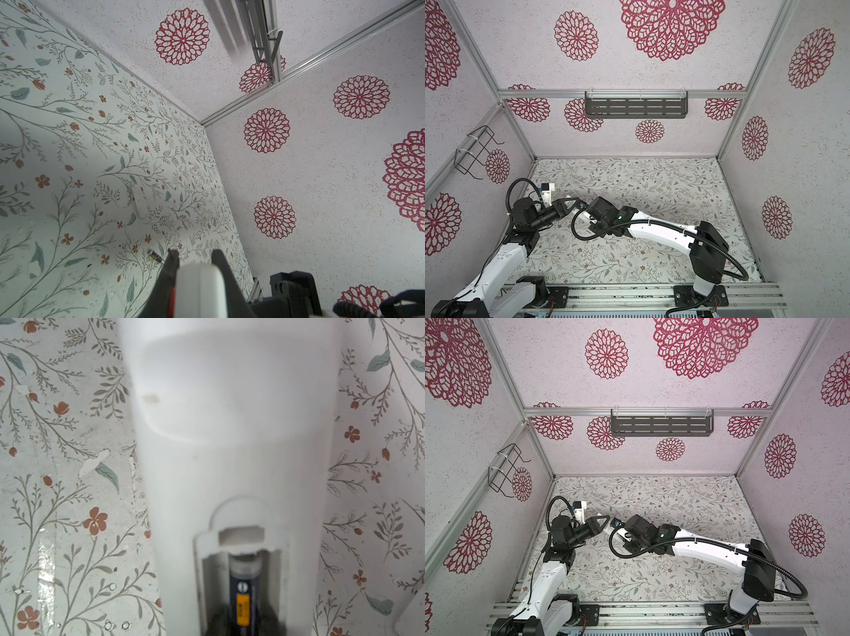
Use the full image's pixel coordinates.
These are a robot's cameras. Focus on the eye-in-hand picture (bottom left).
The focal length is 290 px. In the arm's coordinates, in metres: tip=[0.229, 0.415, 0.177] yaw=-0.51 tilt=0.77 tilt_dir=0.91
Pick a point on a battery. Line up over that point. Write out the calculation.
Battery: at (243, 595)
Spot straight below the gripper: (242, 632)
Gap right in the picture ≈ -0.001 m
Gap up in the picture ≈ 0.012 m
Picture right, in the arm's axes = (cos(yaw), sin(yaw)) = (cos(-0.51), sin(-0.51)) = (0.873, -0.488)
Picture up, in the arm's axes = (-sin(yaw), cos(yaw)) = (0.488, 0.873)
Move = gap right × picture right + gap up × picture up = -0.001 × (0.873, -0.488) + 0.012 × (0.488, 0.873) = (0.005, 0.011) m
New position = tip + move = (0.229, 0.415) + (0.005, 0.011) = (0.234, 0.426) m
Length of the move = √(0.005² + 0.011²) = 0.012 m
Already lined up (within 0.02 m)? 0.012 < 0.02, so yes
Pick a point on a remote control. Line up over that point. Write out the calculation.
Remote control: at (228, 392)
Spot straight below the gripper: (242, 632)
Gap right in the picture ≈ -0.010 m
Gap up in the picture ≈ 0.052 m
Picture right, in the arm's axes = (cos(yaw), sin(yaw)) = (cos(-0.51), sin(-0.51)) = (0.873, -0.488)
Picture up, in the arm's axes = (-sin(yaw), cos(yaw)) = (0.488, 0.873)
Move = gap right × picture right + gap up × picture up = -0.010 × (0.873, -0.488) + 0.052 × (0.488, 0.873) = (0.017, 0.050) m
New position = tip + move = (0.229, 0.415) + (0.017, 0.050) = (0.246, 0.465) m
Length of the move = √(0.017² + 0.050²) = 0.053 m
Already lined up (within 0.02 m)? 0.053 ≥ 0.02, so no
